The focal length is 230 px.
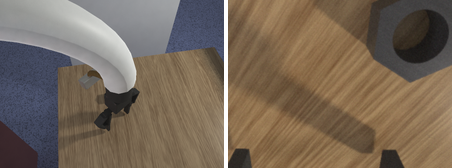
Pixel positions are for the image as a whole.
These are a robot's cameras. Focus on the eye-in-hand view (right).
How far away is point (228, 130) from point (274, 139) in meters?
0.025

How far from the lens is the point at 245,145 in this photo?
0.413ft

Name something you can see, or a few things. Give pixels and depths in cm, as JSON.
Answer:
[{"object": "nut", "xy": [435, 40], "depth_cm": 9.6}]

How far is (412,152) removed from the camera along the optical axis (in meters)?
0.135

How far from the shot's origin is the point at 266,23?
0.317ft

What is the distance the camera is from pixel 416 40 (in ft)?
0.345

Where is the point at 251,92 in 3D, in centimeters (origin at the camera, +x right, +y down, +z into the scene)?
(-4.3, 0.4, 11.1)

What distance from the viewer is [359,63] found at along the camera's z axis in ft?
0.356

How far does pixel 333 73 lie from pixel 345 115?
25 mm

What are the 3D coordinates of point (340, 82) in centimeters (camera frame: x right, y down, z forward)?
(0.0, -0.1, 11.2)

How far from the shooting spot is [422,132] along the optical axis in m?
0.129

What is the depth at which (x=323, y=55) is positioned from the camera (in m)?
0.105

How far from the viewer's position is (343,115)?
121 mm
